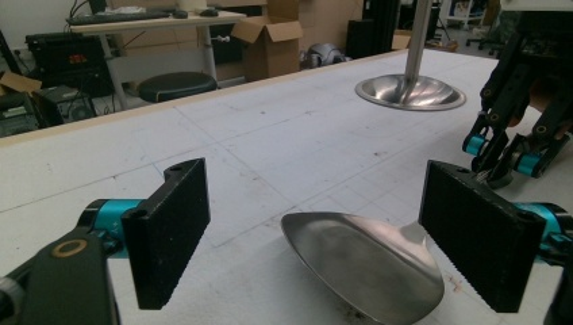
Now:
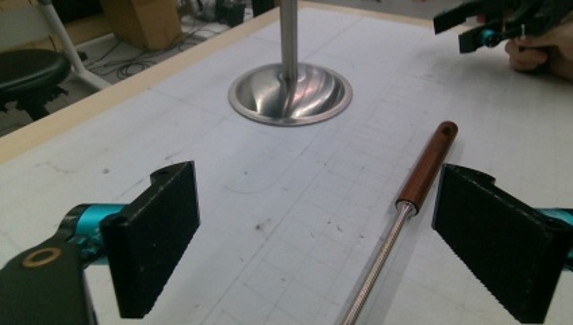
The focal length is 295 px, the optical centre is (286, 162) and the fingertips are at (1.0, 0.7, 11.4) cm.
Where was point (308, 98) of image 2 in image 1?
[425, 96]
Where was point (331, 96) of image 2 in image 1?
[447, 98]
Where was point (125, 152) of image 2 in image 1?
[276, 106]
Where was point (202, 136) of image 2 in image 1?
[333, 105]
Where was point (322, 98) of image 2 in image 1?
[438, 98]
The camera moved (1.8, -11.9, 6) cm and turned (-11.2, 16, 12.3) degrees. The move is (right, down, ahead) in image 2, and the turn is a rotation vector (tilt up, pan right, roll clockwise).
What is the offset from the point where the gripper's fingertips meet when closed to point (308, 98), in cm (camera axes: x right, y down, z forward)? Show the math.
Match in image 1: (425, 96)
Lens distortion: small
Corrected for the turn = (425, 96) rotated by (11.2, -16, -12.3) degrees = (318, 20)
Disparity in y = 20 − 98 = -78 px
Pixels from centre = 20 − 162 = -142 px
Depth = (focal length × move down − pixels from centre × move ahead) ÷ disparity = (295 × (-11.9) − (-142) × 6) ÷ (-78) = (-3510.5 − (-852)) ÷ (-78) = -2658.5 ÷ (-78) = 34.1 cm
Right of the camera = (x − centre x) × depth ÷ focal length = (308 − 286) × 34.1 ÷ 295 = 2.5 cm
Down from the camera = (y − centre y) × depth ÷ focal length = (98 − 162) × 34.1 ÷ 295 = -7.4 cm
From the fingertips = (right, down, depth) − fingertips = (2.5, -7.4, 34.1) − (1.0, 0.7, 11.4) = (1.5, -8.1, 22.7) cm
Between the fingers? no
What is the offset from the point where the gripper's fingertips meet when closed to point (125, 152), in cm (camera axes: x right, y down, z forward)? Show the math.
Match in image 1: (276, 106)
Lens distortion: small
Corrected for the turn = (276, 106) rotated by (11.2, -16, -12.3) degrees = (167, 51)
Disparity in y = 51 − 152 = -101 px
Pixels from centre = 51 − 162 = -111 px
Depth = (focal length × move down − pixels from centre × move ahead) ÷ disparity = (295 × (-11.9) − (-111) × 6) ÷ (-101) = (-3510.5 − (-666)) ÷ (-101) = -2844.5 ÷ (-101) = 28.2 cm
Right of the camera ≈ -15.7 cm
Down from the camera ≈ -1.0 cm
From the fingertips = (right, down, depth) − fingertips = (-15.7, -1.0, 28.2) − (1.0, 0.7, 11.4) = (-16.7, -1.7, 16.8) cm
Between the fingers? no
